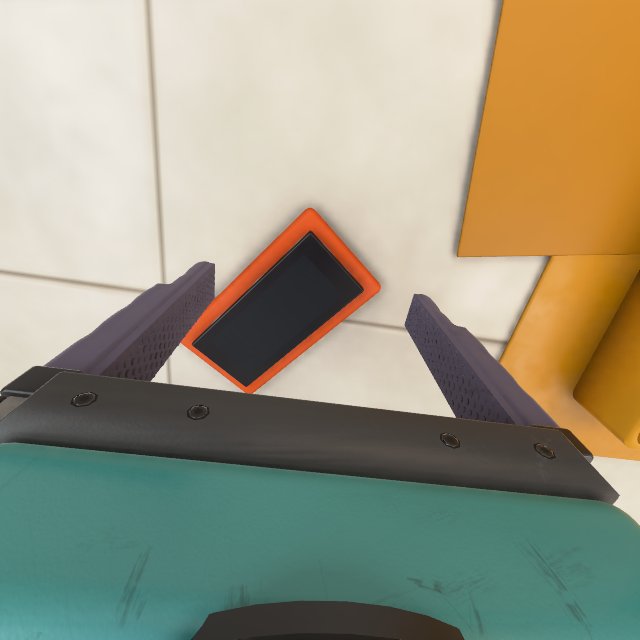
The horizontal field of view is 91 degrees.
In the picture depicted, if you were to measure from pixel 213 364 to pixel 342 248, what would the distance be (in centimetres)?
15.1

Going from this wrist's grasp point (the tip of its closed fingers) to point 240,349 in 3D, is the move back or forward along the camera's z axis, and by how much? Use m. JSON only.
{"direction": "forward", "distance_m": 0.058}

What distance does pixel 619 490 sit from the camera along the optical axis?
37.9cm

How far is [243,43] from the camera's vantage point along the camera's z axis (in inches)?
7.47

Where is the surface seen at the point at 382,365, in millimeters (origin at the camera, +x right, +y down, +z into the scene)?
(58, 42, 294)

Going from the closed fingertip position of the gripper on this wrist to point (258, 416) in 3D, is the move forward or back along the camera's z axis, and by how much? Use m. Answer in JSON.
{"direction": "back", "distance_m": 0.136}

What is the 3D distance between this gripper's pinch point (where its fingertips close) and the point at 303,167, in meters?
0.091

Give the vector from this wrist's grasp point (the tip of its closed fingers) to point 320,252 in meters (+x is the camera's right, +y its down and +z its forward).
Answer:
(0.004, -0.033, 0.023)

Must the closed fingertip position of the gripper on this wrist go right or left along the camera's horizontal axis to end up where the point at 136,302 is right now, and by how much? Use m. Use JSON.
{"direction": "left", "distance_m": 0.074}

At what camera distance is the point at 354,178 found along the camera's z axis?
0.223m

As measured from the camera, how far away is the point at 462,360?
0.137 m

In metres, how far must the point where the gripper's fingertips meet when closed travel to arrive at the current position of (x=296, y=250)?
0.043

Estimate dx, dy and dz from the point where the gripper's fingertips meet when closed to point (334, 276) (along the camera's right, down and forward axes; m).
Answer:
(0.015, -0.017, 0.031)

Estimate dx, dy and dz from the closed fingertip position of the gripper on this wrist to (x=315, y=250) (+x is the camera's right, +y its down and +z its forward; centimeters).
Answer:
(0.0, -3.5, 2.2)

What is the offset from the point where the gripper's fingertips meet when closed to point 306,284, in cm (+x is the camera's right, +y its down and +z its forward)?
(-0.7, -1.1, 3.3)

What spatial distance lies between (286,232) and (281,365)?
0.116 meters

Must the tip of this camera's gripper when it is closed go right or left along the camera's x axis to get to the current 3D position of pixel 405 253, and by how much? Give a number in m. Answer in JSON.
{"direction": "right", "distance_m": 0.071}

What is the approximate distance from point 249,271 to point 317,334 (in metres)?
0.076

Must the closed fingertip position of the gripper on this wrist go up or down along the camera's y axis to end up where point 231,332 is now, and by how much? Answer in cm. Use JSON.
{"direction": "down", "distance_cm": 2.6}

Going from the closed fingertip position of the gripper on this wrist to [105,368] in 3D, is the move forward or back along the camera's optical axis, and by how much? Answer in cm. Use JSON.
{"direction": "back", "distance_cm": 11.3}
